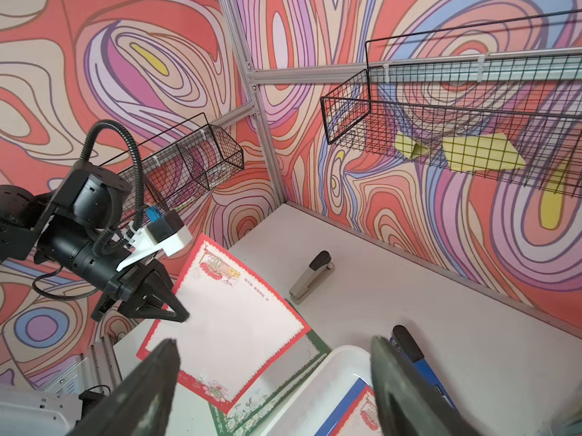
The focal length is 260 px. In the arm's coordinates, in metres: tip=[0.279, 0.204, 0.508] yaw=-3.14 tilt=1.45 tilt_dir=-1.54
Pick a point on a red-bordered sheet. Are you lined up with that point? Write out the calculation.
Red-bordered sheet: pixel (243, 325)
Going straight down, the gripper lands: below the picture
Offset right in the picture ~ -0.103 m
Offset up in the picture ~ 0.170 m
Picture right, in the arm's axes = (cos(yaw), sin(yaw)) = (cos(-3.14), sin(-3.14)) = (-1.000, -0.002)
Picture up, in the arm's axes = (-sin(yaw), cos(yaw)) = (0.002, -1.000)
Move = offset right * picture right + offset up * picture up = -0.103 * (-1.000, -0.002) + 0.170 * (0.002, -1.000) = (0.103, -0.170) m
Goal = tip + move = (0.279, 0.204) + (0.103, -0.170) = (0.382, 0.034) m
Length of the move = sqrt(0.103**2 + (-0.170)**2) = 0.199 m
Lined up (within 0.02 m)? 0.199 >= 0.02, so no
